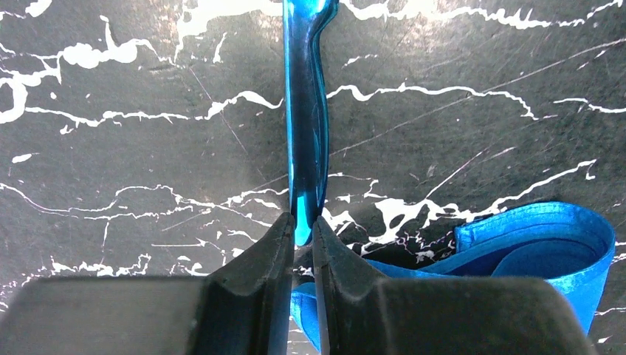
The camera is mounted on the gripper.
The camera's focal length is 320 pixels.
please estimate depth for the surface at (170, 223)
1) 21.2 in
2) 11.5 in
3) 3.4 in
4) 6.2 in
4
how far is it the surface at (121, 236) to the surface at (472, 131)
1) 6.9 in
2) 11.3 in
1
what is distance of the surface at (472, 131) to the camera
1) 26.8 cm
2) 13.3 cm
2
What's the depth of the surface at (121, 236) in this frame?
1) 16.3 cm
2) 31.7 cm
1
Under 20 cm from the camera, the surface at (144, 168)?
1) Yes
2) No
1
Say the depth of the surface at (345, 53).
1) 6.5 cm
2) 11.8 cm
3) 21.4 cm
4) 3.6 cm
2
